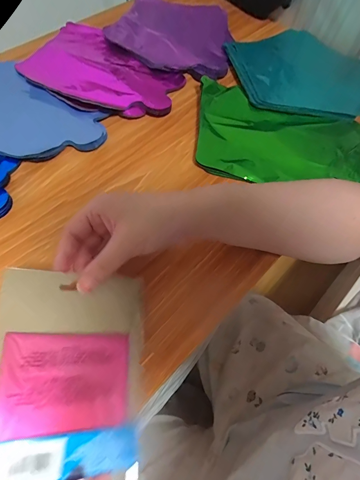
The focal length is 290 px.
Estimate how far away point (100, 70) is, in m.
0.455
